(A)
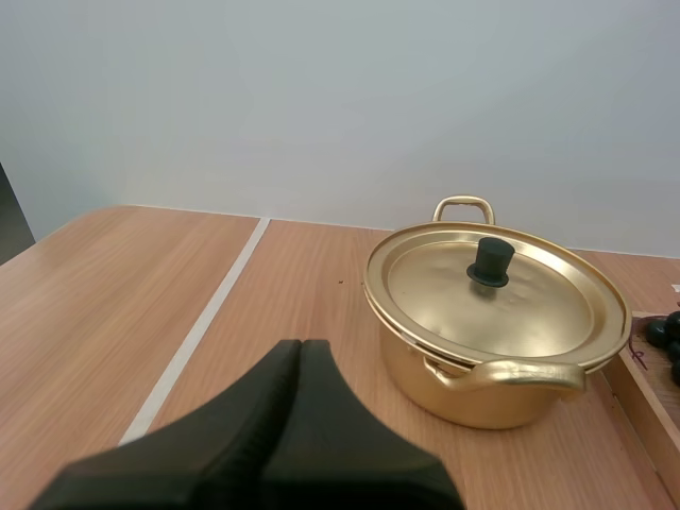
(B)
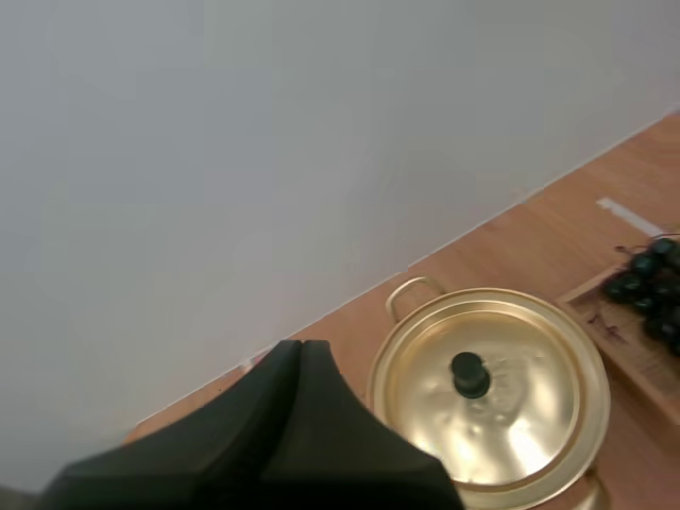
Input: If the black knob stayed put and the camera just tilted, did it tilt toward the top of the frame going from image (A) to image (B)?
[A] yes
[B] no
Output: A
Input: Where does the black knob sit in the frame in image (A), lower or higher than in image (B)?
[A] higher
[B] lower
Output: A
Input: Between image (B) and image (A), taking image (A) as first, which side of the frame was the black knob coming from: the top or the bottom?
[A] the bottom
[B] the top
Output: B
